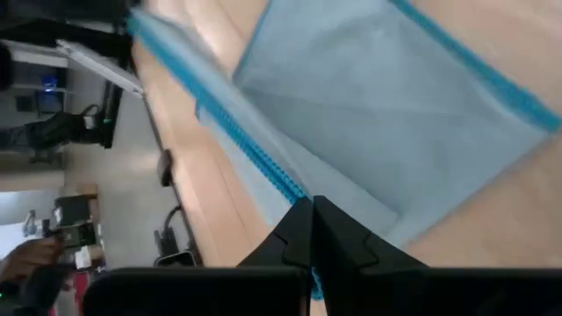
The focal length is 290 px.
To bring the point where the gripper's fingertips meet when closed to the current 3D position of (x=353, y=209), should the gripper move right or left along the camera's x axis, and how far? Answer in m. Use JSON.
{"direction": "right", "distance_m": 0.034}

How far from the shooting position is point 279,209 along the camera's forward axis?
234mm

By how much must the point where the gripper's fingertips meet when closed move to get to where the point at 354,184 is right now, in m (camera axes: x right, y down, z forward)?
(0.036, -0.003, 0.070)

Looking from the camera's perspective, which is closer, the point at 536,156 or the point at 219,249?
the point at 536,156

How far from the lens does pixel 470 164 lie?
132 millimetres

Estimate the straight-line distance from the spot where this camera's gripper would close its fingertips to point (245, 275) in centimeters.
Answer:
7.6

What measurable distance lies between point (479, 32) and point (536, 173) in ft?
0.217

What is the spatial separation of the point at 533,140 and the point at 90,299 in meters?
0.152

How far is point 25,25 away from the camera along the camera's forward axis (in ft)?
1.427

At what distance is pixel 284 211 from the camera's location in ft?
0.757

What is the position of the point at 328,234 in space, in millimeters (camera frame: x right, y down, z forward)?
(13, 20, 77)

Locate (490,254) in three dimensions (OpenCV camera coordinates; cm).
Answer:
(9.5, 4.3, 12.8)

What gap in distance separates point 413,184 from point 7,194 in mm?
6978

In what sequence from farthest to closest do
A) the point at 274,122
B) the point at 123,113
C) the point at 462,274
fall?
the point at 123,113 > the point at 274,122 > the point at 462,274

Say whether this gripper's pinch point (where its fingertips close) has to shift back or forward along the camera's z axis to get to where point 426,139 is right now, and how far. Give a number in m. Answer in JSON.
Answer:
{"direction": "forward", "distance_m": 0.037}

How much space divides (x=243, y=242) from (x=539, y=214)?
22.5cm

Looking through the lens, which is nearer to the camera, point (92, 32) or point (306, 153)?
point (306, 153)

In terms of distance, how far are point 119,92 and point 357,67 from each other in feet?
1.936

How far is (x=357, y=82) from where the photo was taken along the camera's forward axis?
0.572 feet

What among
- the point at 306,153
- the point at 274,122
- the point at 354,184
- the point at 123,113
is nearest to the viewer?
the point at 354,184

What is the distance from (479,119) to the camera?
0.128 m

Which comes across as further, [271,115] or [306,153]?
[271,115]

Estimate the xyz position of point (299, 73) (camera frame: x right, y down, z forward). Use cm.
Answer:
(1.3, -6.4, 21.1)

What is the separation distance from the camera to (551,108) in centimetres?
11.0

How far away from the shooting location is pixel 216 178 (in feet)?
1.025

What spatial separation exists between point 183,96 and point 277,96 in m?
0.184

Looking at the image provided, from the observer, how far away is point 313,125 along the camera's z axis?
0.203 metres
